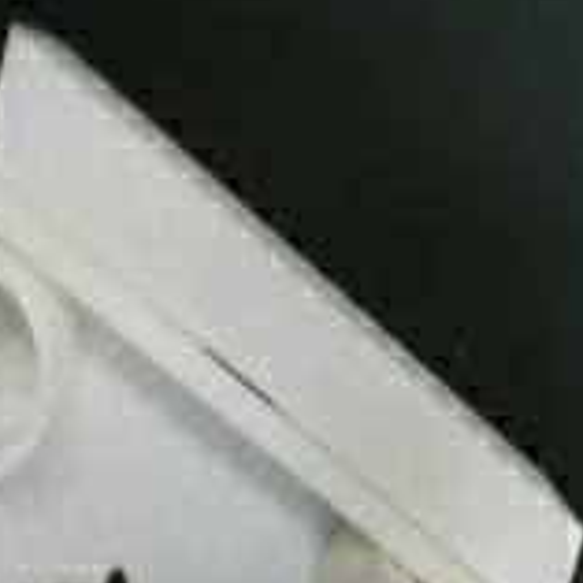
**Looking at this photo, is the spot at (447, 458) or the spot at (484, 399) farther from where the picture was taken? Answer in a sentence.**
Of the spot at (447, 458) and the spot at (484, 399), the one sitting further away is the spot at (484, 399).

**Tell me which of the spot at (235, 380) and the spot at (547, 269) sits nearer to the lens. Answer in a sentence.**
Of the spot at (235, 380) and the spot at (547, 269), the shallower in depth is the spot at (235, 380).

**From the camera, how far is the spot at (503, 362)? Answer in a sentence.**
The estimated depth of the spot at (503, 362) from the camera is 188 mm.

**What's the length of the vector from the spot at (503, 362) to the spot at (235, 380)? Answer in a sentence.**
The spot at (235, 380) lies at a distance from the spot at (503, 362) of about 91 mm.

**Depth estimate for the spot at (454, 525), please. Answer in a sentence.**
Along the camera's viewing axis, the spot at (454, 525) is 162 mm out.

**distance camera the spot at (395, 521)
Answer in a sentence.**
From the lens, the spot at (395, 521) is about 160 mm away.

